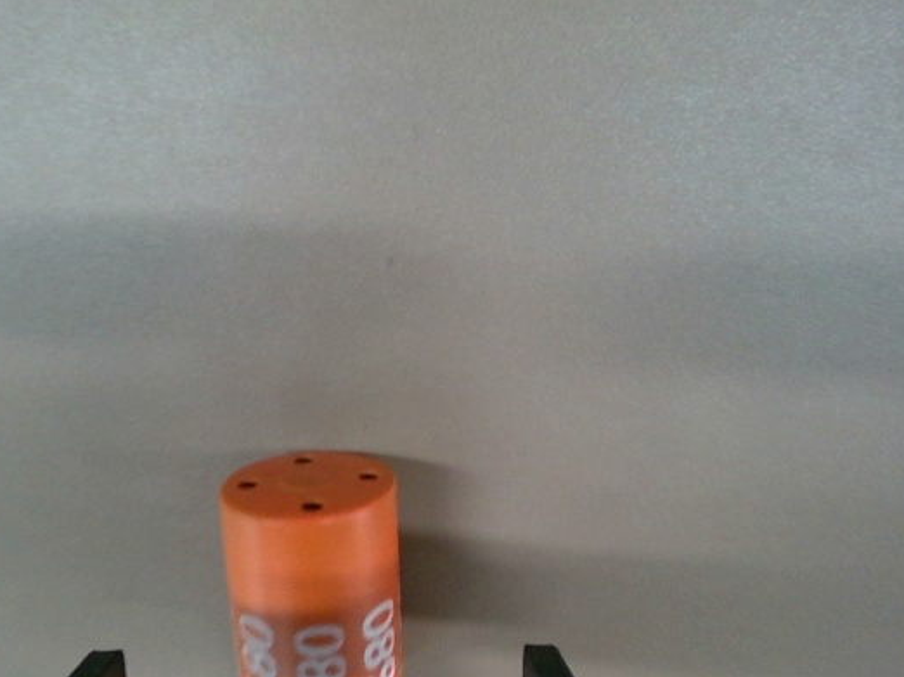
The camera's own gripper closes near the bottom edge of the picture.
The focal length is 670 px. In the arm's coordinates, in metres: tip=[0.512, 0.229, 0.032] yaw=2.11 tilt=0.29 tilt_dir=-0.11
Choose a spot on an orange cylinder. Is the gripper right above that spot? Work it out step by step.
Orange cylinder: at (316, 636)
Where the gripper would land: (328, 663)
Gap right in the picture ≈ -0.001 m
Gap up in the picture ≈ 0.010 m
Picture right, in the arm's axes = (cos(yaw), sin(yaw)) = (cos(2.11), sin(2.11)) = (-0.513, 0.858)
Picture up, in the arm's axes = (-sin(yaw), cos(yaw)) = (-0.858, -0.513)
Move = gap right × picture right + gap up × picture up = -0.001 × (-0.513, 0.858) + 0.010 × (-0.858, -0.513) = (-0.008, -0.006) m
Target = tip + move = (0.512, 0.229) + (-0.008, -0.006) = (0.504, 0.223) m
Distance to move = √((-0.008)² + (-0.006)²) = 0.010 m
Lined up (within 0.02 m)? 0.010 < 0.02, so yes
